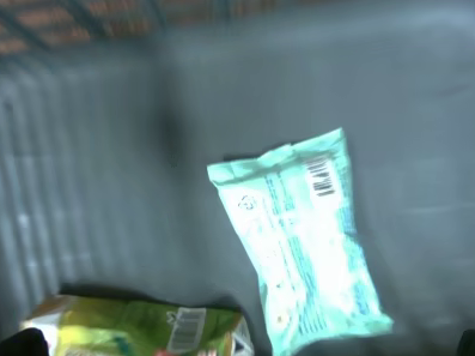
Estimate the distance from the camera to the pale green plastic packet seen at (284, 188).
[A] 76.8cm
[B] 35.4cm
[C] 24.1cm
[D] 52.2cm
C

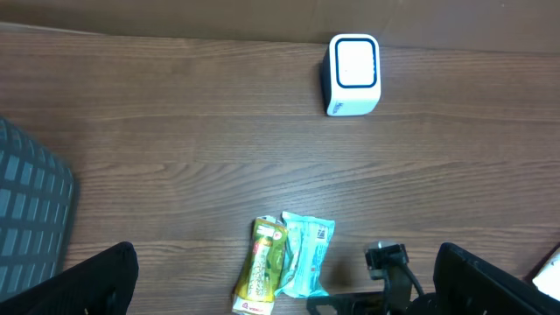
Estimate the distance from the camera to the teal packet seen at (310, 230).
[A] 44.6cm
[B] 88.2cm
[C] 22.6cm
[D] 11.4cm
A

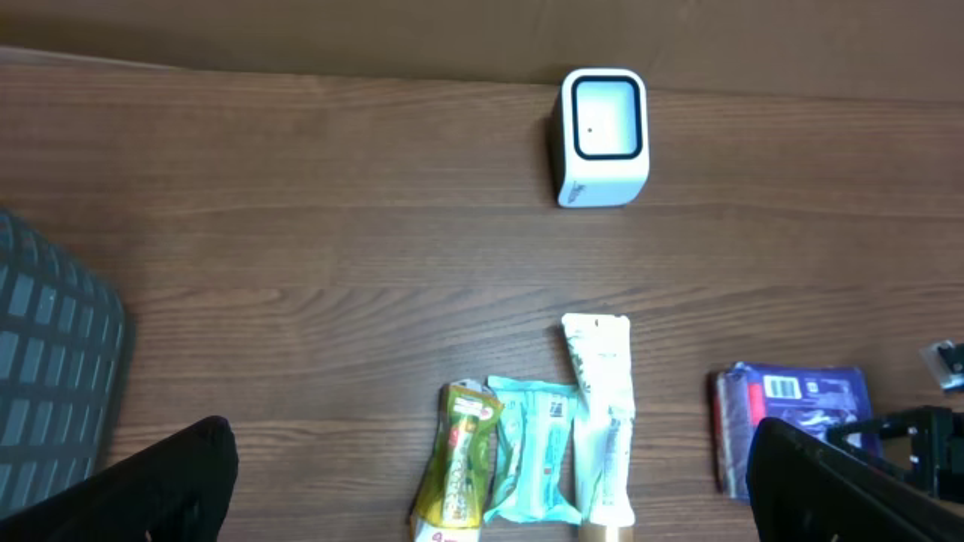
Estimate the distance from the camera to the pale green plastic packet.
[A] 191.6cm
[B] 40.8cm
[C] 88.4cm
B

